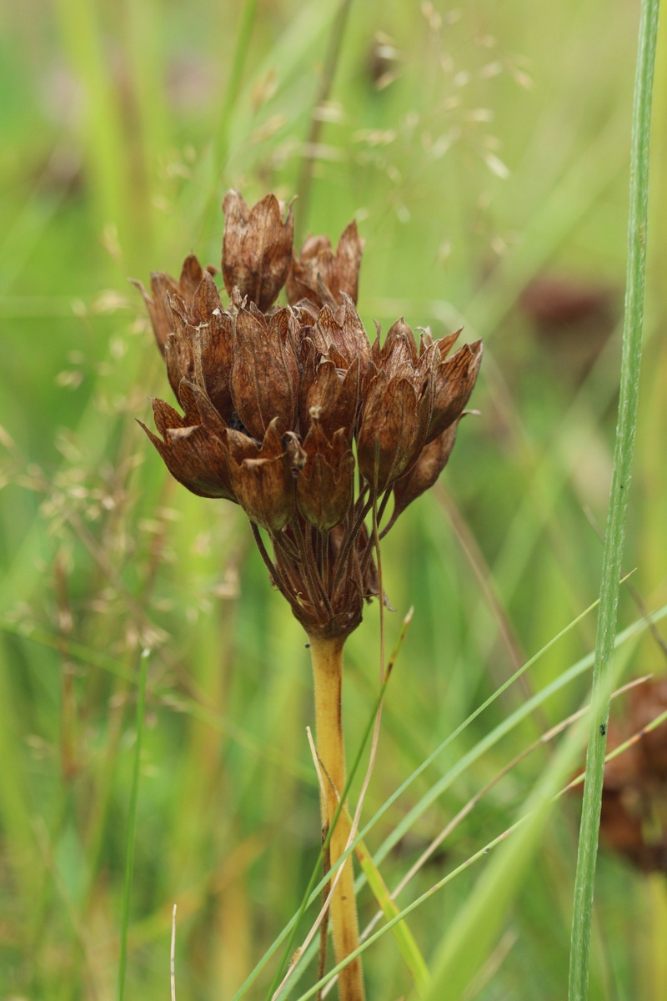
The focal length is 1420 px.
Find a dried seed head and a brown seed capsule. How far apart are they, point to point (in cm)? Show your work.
Dried seed head: at (301, 404), depth ≈ 11.7 cm
Brown seed capsule: at (395, 407), depth ≈ 11.2 cm
Gap across the image ≈ 0.8 cm
Depth gap = 11.7 − 11.2 = 0.5 cm
Distance = √(gap across the image² + depth gap²) = √(0.8² + 0.5²) = 0.9 cm
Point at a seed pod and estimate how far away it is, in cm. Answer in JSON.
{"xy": [256, 248], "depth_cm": 12.9}
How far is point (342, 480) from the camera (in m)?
0.111
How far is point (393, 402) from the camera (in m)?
0.112
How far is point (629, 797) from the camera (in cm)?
17.7
